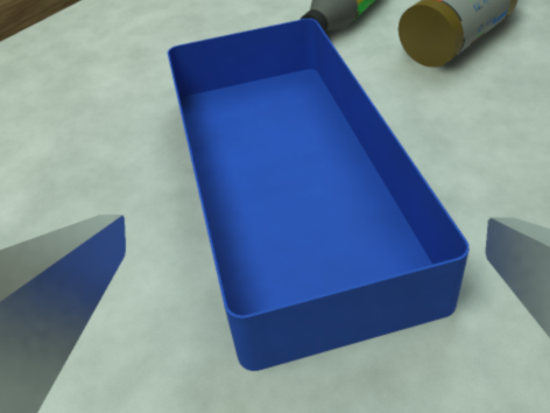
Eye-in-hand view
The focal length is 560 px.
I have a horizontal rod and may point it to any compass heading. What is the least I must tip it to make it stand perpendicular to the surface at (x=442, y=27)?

0°

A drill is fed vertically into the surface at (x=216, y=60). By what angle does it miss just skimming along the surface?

0°

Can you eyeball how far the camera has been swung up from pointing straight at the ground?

44°

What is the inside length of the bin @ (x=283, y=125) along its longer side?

12.4 in

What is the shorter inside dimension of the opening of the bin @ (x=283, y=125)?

5.8 in

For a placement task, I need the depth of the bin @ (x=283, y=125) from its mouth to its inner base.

2.3 in

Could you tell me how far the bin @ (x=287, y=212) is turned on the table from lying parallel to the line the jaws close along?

75°

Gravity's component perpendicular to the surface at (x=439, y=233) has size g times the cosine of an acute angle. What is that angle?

90°

